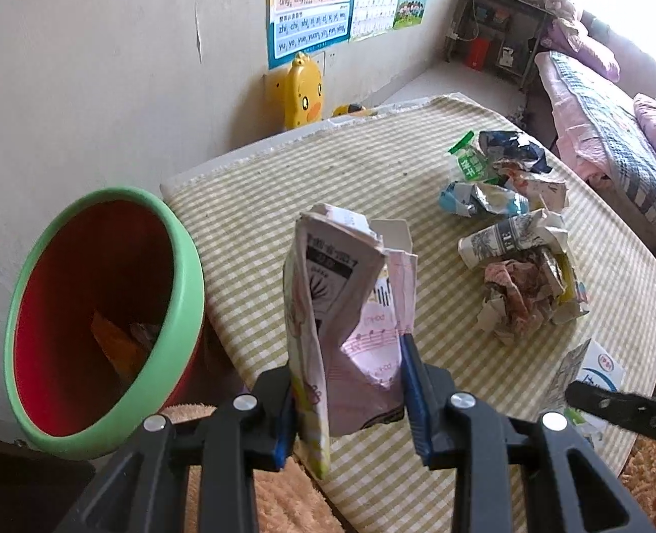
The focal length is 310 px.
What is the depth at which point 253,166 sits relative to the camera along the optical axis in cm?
33.0

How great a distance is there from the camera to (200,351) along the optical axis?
22.8cm

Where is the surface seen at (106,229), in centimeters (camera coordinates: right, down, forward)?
(-23.9, -3.9, 27.0)

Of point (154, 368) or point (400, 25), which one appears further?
point (400, 25)

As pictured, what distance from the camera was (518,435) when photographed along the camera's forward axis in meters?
0.062

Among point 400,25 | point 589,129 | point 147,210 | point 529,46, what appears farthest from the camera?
point 529,46

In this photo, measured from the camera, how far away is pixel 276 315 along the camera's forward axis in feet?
0.763

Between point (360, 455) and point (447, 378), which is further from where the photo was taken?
point (360, 455)

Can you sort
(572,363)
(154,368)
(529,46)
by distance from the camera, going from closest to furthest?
(154,368), (572,363), (529,46)

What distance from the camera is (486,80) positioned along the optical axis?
1.784 m

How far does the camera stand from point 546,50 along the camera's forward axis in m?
1.349

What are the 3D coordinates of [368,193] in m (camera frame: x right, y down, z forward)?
(0.041, -0.075, 0.310)

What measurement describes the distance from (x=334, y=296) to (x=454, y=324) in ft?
0.601

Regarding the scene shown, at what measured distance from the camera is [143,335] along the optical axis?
1.001ft

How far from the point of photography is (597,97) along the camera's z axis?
0.613 metres

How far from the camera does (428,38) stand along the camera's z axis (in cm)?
144.7

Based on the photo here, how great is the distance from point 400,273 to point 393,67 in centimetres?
151.4

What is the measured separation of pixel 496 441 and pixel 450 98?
1.738 feet

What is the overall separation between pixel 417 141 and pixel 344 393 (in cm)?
36.4

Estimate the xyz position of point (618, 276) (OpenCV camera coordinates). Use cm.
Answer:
(36.5, 1.3, 26.3)

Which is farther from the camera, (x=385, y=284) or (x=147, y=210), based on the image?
(x=147, y=210)

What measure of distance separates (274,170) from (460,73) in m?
2.197
